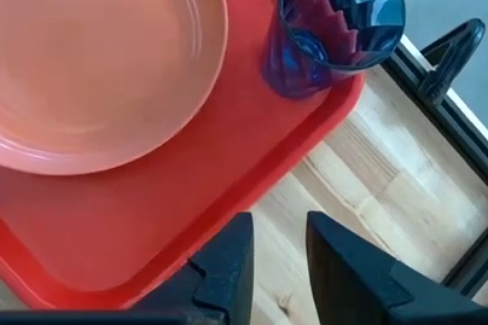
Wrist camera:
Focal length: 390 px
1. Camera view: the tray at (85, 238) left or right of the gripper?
left
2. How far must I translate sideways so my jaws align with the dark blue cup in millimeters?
right 62
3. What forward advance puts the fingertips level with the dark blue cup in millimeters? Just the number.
235
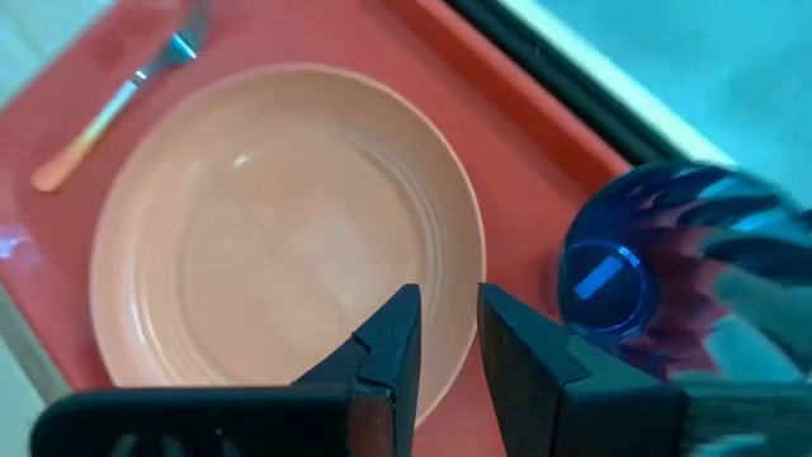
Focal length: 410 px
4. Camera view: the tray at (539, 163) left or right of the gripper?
right
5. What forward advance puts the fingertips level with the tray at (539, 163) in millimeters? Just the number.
171
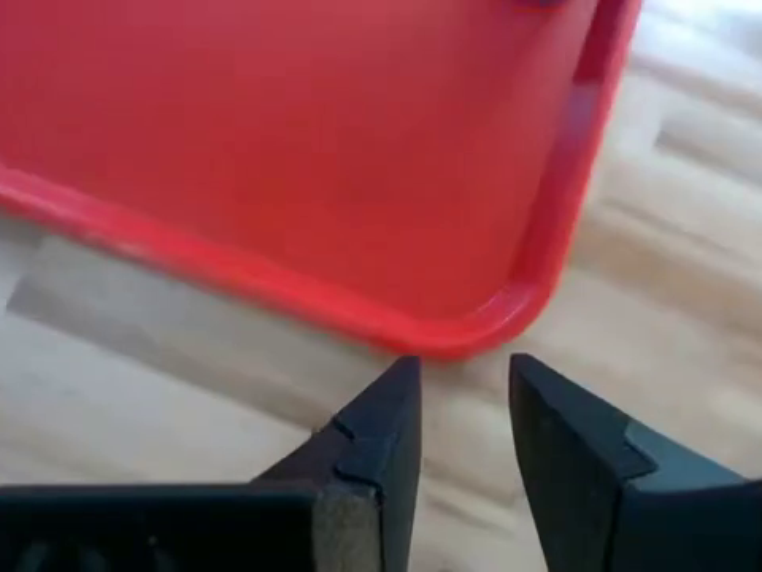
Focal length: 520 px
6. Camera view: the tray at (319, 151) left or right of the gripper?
left
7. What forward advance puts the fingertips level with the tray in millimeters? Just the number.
200
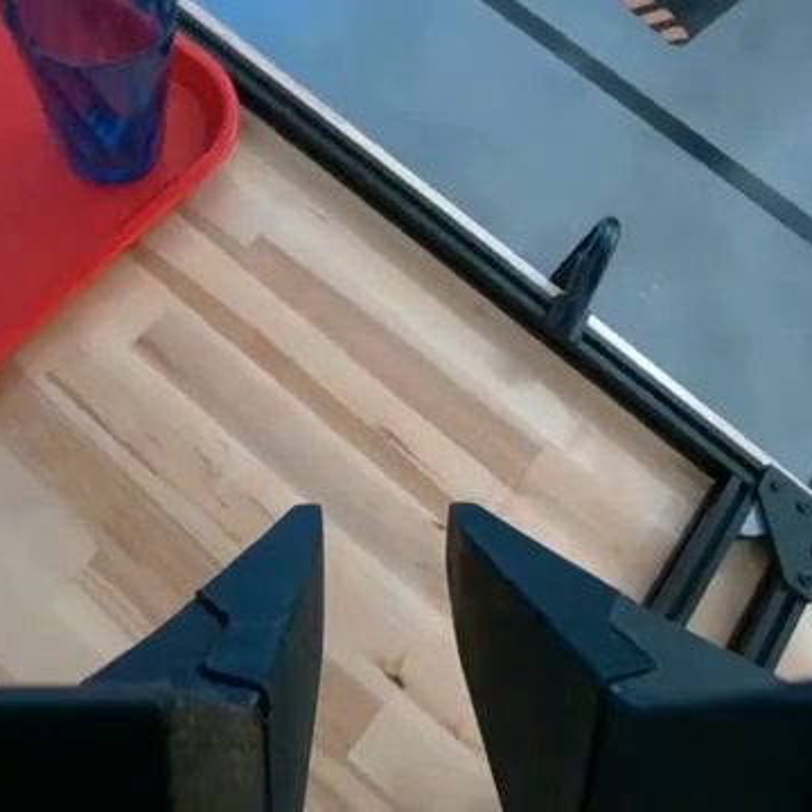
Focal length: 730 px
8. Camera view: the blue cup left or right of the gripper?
left
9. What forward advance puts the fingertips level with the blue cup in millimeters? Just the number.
386
